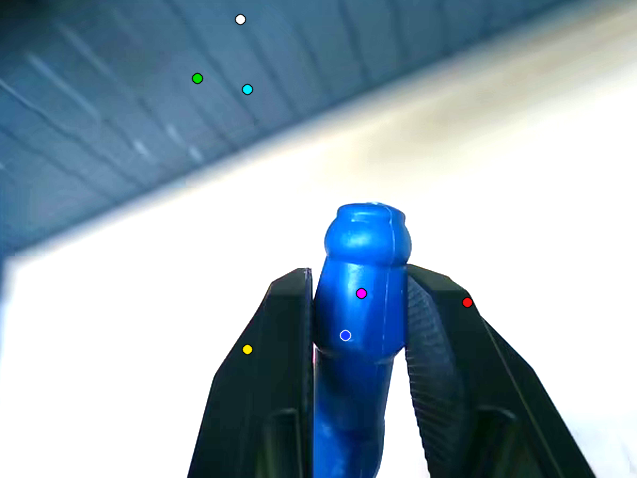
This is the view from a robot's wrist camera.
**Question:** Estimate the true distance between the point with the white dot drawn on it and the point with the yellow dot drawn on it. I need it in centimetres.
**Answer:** 22.1

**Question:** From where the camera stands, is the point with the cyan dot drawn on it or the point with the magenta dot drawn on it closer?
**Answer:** point with the magenta dot drawn on it

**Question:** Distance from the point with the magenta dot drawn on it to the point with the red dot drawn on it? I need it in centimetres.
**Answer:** 2.2

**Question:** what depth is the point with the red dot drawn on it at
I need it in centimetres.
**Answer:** 7.6

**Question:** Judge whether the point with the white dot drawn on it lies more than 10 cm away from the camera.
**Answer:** yes

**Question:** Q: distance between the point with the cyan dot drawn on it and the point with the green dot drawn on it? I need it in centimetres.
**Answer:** 3.2

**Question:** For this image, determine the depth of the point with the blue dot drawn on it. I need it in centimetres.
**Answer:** 8.7

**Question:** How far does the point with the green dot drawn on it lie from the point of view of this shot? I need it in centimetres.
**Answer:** 26.2

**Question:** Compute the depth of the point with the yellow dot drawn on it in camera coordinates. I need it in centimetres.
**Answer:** 7.0

